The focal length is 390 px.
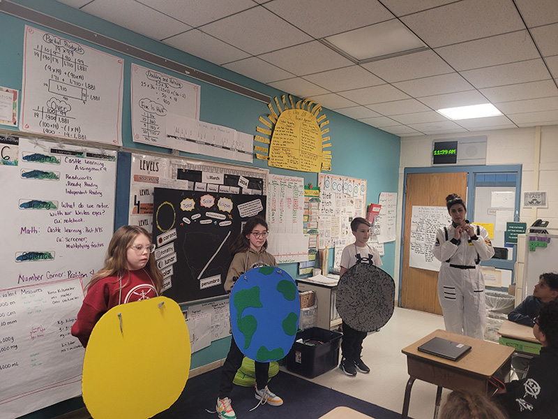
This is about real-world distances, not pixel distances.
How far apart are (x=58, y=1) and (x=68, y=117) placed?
695mm

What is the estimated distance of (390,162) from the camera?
610cm

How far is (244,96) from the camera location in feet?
12.1

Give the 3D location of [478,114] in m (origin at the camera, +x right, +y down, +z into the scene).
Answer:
(2.38, -1.13, 4.65)

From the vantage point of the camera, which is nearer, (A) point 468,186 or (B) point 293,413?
(B) point 293,413

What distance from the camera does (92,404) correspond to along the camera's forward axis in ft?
5.23

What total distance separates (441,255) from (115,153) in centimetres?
289

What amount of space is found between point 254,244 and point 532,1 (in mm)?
2231

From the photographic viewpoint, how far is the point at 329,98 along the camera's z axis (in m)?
4.25

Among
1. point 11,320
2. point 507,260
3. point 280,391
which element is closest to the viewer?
point 11,320

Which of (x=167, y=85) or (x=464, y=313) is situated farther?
(x=464, y=313)

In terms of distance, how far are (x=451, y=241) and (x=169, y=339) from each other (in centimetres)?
269

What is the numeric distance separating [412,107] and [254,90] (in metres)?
1.88

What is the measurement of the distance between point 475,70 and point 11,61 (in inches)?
131

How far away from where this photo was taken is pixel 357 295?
260 centimetres

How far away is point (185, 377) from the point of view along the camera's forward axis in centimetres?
193

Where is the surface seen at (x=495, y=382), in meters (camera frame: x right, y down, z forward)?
(1.11, 0.88, 2.00)

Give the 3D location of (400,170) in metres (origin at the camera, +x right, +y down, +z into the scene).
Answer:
(1.97, -0.64, 6.31)

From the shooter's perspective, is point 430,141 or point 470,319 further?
point 430,141

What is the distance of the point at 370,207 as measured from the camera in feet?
18.4

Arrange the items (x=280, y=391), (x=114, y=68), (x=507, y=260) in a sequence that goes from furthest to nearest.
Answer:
(x=507, y=260) → (x=280, y=391) → (x=114, y=68)

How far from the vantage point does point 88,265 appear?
259cm

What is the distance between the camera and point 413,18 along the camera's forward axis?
2408 millimetres
